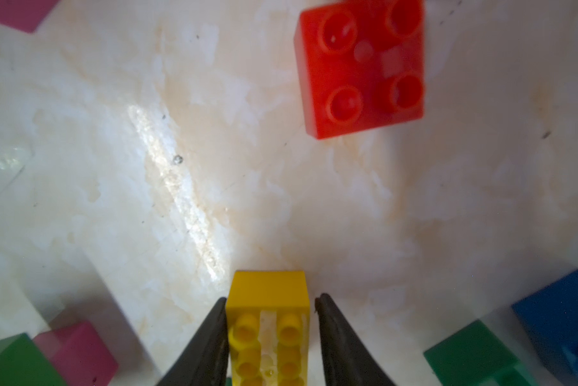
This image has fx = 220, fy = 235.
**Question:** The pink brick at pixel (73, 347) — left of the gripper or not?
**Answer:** Yep.

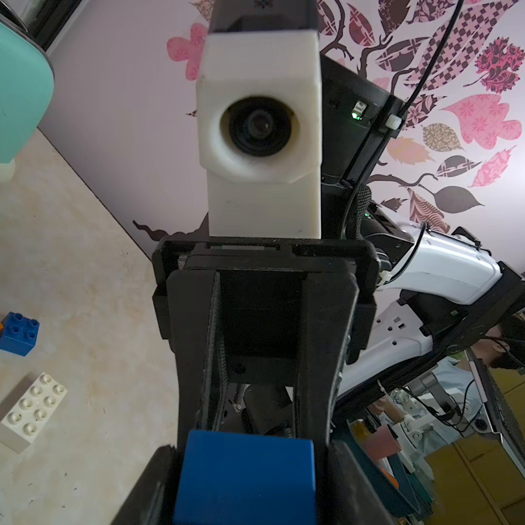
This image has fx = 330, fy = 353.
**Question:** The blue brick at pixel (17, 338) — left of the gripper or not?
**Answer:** Yep.

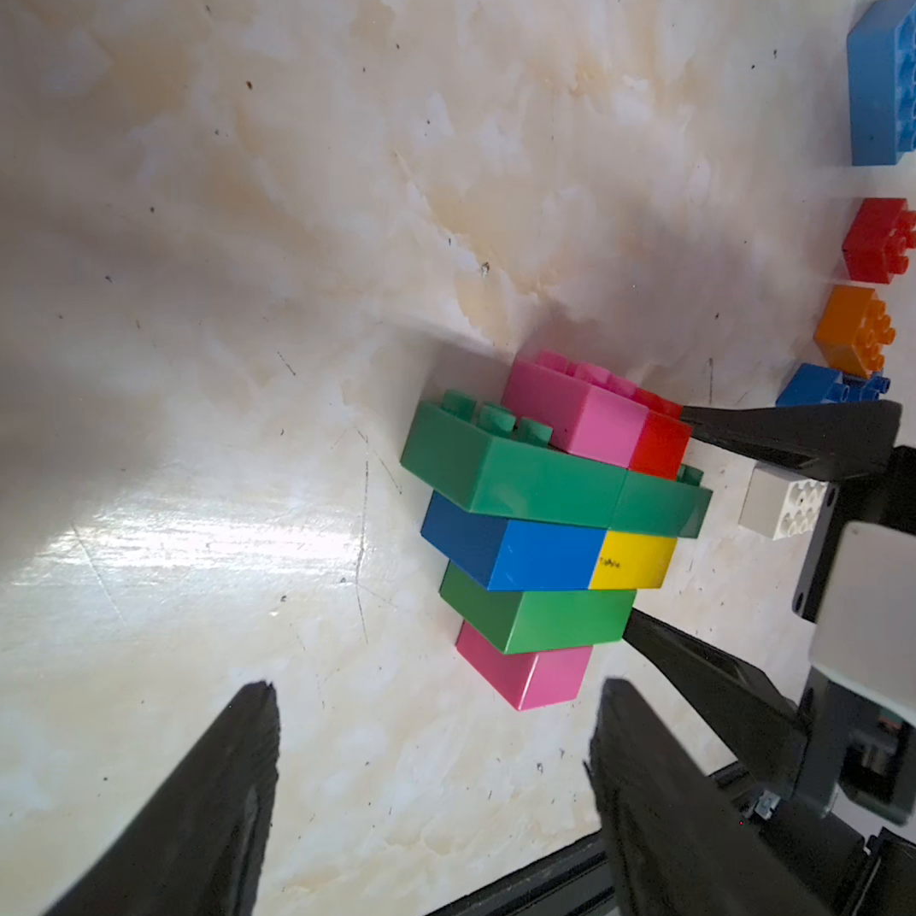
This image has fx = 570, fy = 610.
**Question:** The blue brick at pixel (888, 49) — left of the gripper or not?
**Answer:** Nope.

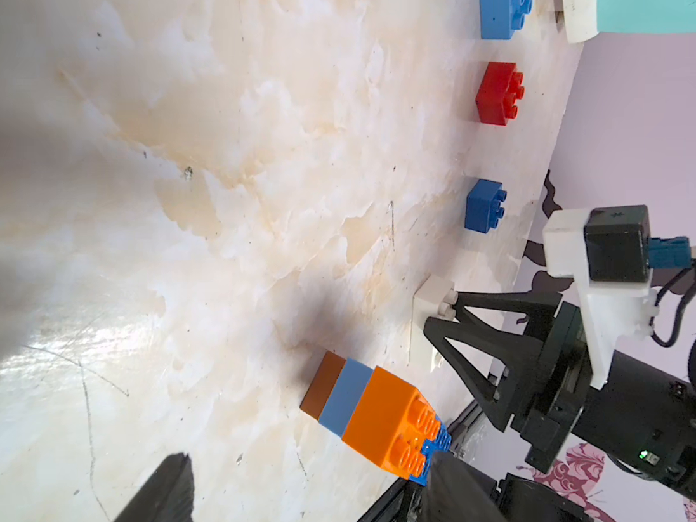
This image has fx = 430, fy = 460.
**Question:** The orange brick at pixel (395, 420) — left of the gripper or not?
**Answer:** Nope.

